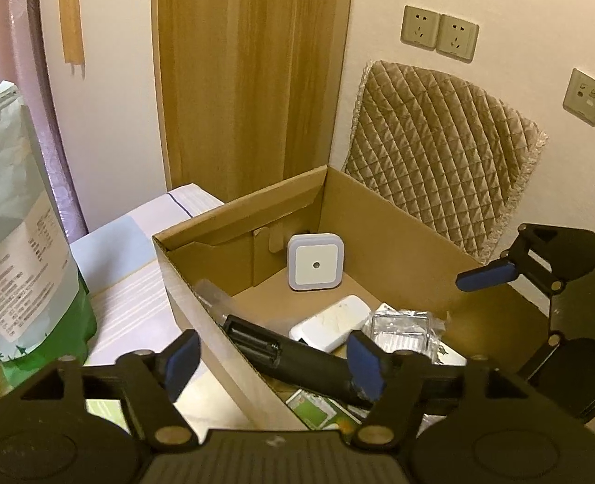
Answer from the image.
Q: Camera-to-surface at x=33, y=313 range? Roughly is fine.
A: around 23 centimeters
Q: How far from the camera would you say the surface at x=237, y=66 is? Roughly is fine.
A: around 52 centimeters
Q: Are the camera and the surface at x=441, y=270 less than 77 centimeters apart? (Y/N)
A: Y
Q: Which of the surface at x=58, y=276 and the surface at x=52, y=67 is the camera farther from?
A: the surface at x=52, y=67
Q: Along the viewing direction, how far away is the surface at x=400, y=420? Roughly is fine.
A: around 6 centimeters
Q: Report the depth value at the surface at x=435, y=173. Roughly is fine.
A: around 71 centimeters
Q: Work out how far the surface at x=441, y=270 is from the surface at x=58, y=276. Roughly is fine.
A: around 37 centimeters
